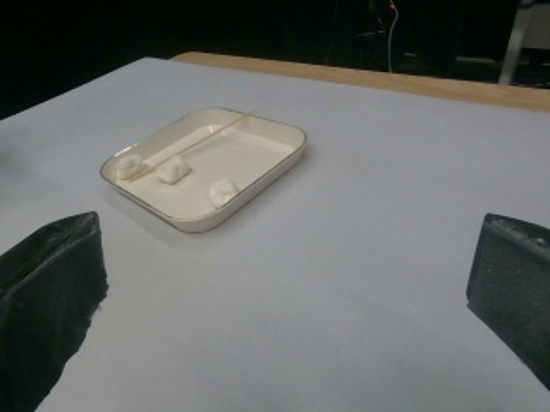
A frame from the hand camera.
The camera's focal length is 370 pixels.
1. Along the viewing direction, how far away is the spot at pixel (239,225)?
Around 27.7 centimetres.
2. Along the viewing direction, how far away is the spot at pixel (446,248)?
Around 24.0 centimetres.
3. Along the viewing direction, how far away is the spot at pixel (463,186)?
Around 28.4 centimetres.
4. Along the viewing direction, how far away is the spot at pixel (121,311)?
Around 22.7 centimetres.
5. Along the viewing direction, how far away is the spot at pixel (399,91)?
Around 45.6 centimetres.
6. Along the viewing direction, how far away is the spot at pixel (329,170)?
Around 31.9 centimetres.
